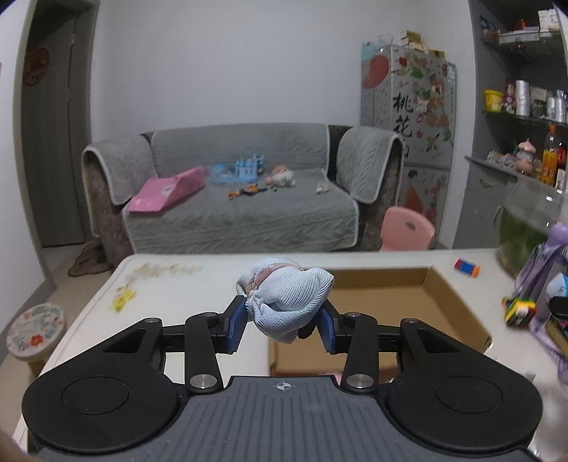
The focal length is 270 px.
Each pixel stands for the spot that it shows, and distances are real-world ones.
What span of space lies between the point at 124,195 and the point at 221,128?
2.481ft

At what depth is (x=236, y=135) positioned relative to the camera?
1.58 metres

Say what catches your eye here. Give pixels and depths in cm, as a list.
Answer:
- grey sofa [241, 199]: 128.0 cm
- cardboard box [383, 302]: 45.9 cm
- pink chair [408, 231]: 94.5 cm
- white table [170, 295]: 47.3 cm

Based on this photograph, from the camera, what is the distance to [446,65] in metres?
1.12

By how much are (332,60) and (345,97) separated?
0.29 meters

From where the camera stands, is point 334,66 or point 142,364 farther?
point 334,66

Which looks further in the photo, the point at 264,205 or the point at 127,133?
the point at 127,133

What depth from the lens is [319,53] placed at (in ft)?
4.92

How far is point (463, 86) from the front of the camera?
1.13 m

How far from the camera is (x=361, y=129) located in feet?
4.40

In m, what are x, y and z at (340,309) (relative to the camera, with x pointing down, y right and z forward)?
(0.117, 0.099, 0.445)

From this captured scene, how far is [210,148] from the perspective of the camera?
1.58 m

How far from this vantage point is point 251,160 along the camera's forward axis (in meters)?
1.54

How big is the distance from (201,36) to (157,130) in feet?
2.44

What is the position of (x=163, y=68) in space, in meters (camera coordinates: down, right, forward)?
(-1.207, -0.837, 1.415)

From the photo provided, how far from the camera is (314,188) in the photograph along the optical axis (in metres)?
1.40

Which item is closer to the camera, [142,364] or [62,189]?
[142,364]

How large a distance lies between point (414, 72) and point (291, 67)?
2.689 ft
